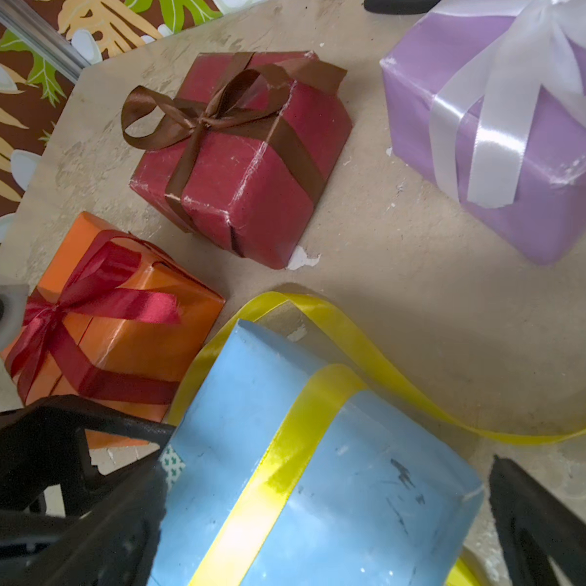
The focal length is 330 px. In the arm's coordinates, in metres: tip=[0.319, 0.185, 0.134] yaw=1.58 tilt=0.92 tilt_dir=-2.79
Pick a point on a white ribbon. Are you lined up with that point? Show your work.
White ribbon: at (528, 62)
Going straight down, the gripper lands at: (371, 467)
Error right in the image ≈ 0.083 m
Error up in the image ≈ 0.153 m
Image right, in the arm's axes = (cos(yaw), sin(yaw)) = (cos(1.58), sin(1.58)) = (-0.009, 1.000)
Image up, in the arm's axes = (-sin(yaw), cos(yaw)) = (-1.000, -0.009)
Move = error right · image right + error up · image up = 0.083 · (-0.009, 1.000) + 0.153 · (-1.000, -0.009) = (-0.154, 0.082) m
Target = tip + move = (0.319, 0.185) + (-0.154, 0.082) = (0.165, 0.267) m
Length of the move = √((-0.154)² + 0.082²) = 0.174 m
Lined up (within 0.02 m)? 0.174 ≥ 0.02, so no
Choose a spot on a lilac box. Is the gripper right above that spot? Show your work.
Lilac box: at (580, 172)
Going straight down, the gripper lands at: (371, 467)
Error right in the image ≈ 0.094 m
Error up in the image ≈ 0.104 m
Image right, in the arm's axes = (cos(yaw), sin(yaw)) = (cos(1.58), sin(1.58)) = (-0.009, 1.000)
Image up, in the arm's axes = (-sin(yaw), cos(yaw)) = (-1.000, -0.009)
Move = error right · image right + error up · image up = 0.094 · (-0.009, 1.000) + 0.104 · (-1.000, -0.009) = (-0.105, 0.093) m
Target = tip + move = (0.319, 0.185) + (-0.105, 0.093) = (0.214, 0.278) m
Length of the move = √((-0.105)² + 0.093²) = 0.140 m
Lined up (within 0.02 m)? 0.140 ≥ 0.02, so no
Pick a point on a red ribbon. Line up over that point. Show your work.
Red ribbon: at (92, 294)
Going straight down, the gripper lands at: (371, 467)
Error right in the image ≈ -0.198 m
Error up in the image ≈ 0.097 m
Image right, in the arm's axes = (cos(yaw), sin(yaw)) = (cos(1.58), sin(1.58)) = (-0.009, 1.000)
Image up, in the arm's axes = (-sin(yaw), cos(yaw)) = (-1.000, -0.009)
Move = error right · image right + error up · image up = -0.198 · (-0.009, 1.000) + 0.097 · (-1.000, -0.009) = (-0.095, -0.199) m
Target = tip + move = (0.319, 0.185) + (-0.095, -0.199) = (0.224, -0.014) m
Length of the move = √((-0.095)² + (-0.199)²) = 0.221 m
Lined up to begin with (within 0.02 m)? 0.221 ≥ 0.02, so no
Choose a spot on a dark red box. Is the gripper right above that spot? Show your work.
Dark red box: at (245, 200)
Going straight down, the gripper lands at: (371, 467)
Error right in the image ≈ -0.081 m
Error up in the image ≈ 0.146 m
Image right, in the arm's axes = (cos(yaw), sin(yaw)) = (cos(1.58), sin(1.58)) = (-0.009, 1.000)
Image up, in the arm's axes = (-sin(yaw), cos(yaw)) = (-1.000, -0.009)
Move = error right · image right + error up · image up = -0.081 · (-0.009, 1.000) + 0.146 · (-1.000, -0.009) = (-0.145, -0.082) m
Target = tip + move = (0.319, 0.185) + (-0.145, -0.082) = (0.174, 0.103) m
Length of the move = √((-0.145)² + (-0.082)²) = 0.167 m
Lined up (within 0.02 m)? 0.167 ≥ 0.02, so no
